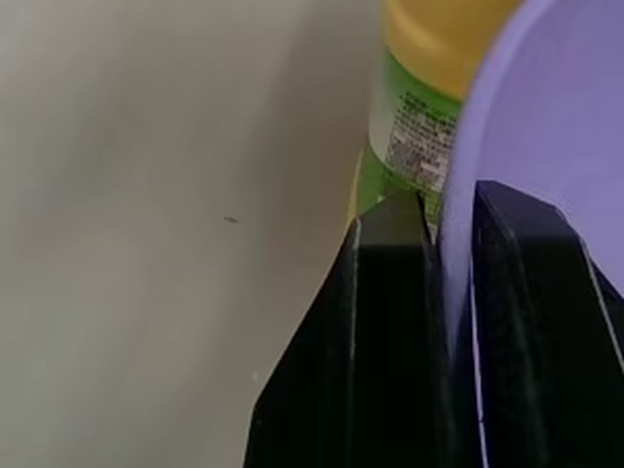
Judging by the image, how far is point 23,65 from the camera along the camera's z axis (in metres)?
0.27

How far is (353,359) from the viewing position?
66 millimetres

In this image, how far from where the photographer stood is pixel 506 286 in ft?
0.24

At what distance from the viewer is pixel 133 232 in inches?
9.56

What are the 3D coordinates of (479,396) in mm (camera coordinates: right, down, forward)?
(15, 15, 74)

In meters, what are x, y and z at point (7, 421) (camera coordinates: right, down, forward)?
(-0.075, 0.046, 0.219)

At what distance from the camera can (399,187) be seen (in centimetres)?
16.8

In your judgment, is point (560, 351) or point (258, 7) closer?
point (560, 351)

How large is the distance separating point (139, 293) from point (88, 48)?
0.287 feet

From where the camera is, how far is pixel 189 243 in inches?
9.49

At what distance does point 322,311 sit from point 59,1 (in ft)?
0.78

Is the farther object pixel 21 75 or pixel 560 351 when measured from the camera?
pixel 21 75

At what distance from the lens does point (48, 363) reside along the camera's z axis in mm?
225

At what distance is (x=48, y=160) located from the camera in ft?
0.82

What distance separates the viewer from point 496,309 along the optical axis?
2.87 inches

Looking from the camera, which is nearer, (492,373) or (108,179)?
(492,373)

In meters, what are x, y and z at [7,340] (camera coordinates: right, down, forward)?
(-0.079, 0.027, 0.228)

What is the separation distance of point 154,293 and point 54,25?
0.332 feet
